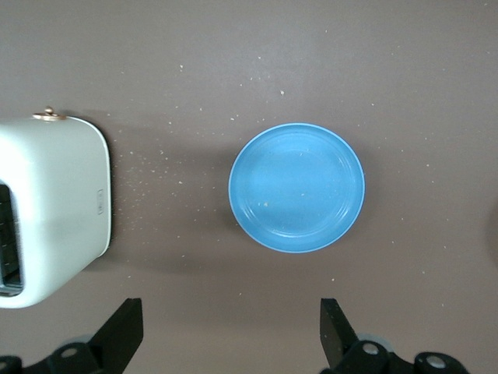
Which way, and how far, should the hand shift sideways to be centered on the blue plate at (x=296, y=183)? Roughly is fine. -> 8 cm right to line up with the blue plate at (x=296, y=183).
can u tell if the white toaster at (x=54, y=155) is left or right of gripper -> Easy: left.
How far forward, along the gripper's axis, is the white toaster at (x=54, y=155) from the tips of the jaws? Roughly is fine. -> I'd say 19 cm.
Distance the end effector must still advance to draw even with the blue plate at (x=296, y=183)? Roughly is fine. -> About 30 cm.
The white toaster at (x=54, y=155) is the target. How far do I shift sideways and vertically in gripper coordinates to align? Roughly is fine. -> The sideways and vertical offset from the gripper's axis to the white toaster at (x=54, y=155) is 22 cm left and 9 cm up.
